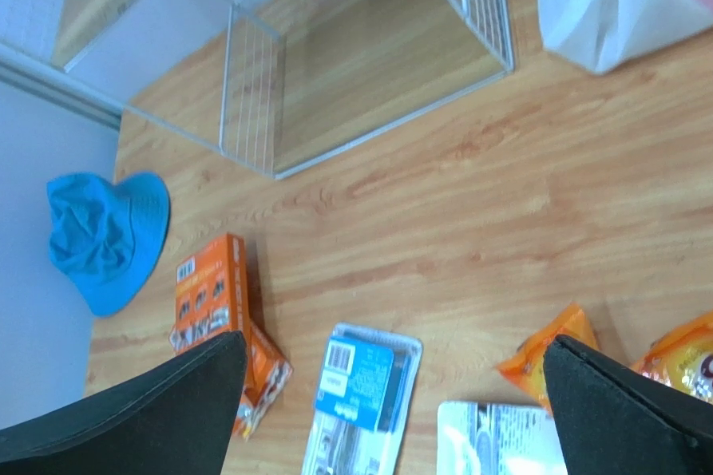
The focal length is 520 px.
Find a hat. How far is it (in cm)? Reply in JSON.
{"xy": [111, 219], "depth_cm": 72.8}
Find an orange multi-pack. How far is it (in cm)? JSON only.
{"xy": [211, 293], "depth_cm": 55.8}
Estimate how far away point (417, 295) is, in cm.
45.4
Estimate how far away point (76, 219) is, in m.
0.736
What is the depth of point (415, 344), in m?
0.444
